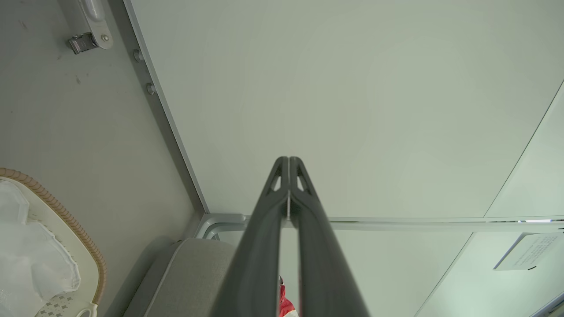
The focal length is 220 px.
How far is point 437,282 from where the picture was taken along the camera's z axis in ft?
3.65

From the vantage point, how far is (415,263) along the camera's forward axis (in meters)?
1.02

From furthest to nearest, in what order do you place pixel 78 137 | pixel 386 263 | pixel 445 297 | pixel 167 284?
pixel 445 297 > pixel 386 263 > pixel 167 284 > pixel 78 137

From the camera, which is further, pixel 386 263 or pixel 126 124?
pixel 386 263

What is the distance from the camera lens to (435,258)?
0.99m

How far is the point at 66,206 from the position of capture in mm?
439

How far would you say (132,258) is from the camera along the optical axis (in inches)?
24.16

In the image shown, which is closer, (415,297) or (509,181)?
(509,181)

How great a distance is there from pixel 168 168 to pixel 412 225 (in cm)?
100.3

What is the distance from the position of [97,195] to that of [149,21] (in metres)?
0.46

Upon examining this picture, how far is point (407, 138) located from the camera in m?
0.66

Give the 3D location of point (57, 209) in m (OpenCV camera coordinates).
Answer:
(-0.335, 0.088, 0.297)

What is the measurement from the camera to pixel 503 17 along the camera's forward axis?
0.46 metres

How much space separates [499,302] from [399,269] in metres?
0.81

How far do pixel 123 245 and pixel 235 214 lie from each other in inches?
17.00

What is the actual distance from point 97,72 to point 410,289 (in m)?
1.65

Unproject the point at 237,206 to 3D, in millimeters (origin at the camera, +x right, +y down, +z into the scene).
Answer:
(-198, 242, 917)

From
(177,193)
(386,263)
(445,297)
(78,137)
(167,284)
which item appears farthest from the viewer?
(445,297)

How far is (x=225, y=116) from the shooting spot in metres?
0.68

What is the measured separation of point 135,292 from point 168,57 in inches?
27.50

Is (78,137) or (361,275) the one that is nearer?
(78,137)

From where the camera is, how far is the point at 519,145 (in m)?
0.63

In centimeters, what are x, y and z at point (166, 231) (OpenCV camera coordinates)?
(-43.0, 29.8, 77.3)
